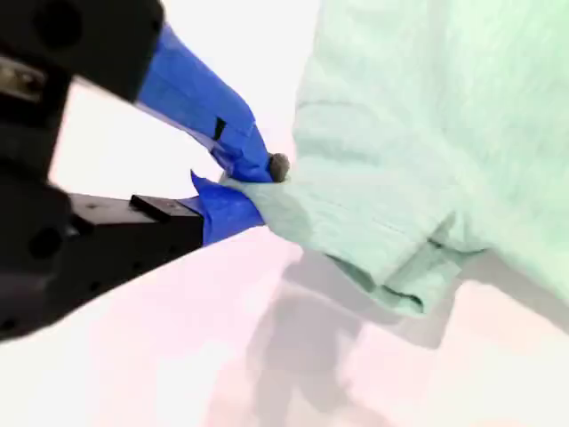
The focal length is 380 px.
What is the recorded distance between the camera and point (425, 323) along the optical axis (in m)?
0.139

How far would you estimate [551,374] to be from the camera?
11.3cm

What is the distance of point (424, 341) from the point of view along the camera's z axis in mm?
138

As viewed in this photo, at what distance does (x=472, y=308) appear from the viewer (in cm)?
13.1

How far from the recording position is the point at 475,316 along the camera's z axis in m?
0.129

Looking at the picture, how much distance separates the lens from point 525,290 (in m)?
0.122
